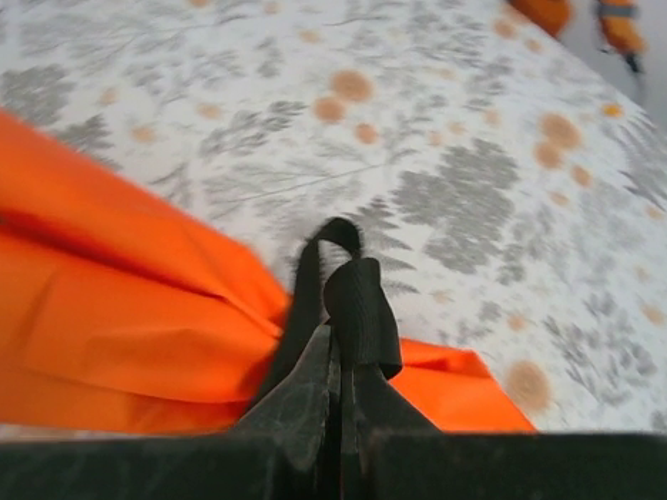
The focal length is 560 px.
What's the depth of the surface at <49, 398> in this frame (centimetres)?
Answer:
25.9 cm
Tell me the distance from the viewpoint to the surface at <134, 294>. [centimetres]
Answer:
28.8 cm
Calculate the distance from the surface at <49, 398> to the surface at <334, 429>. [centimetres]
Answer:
22.5 cm
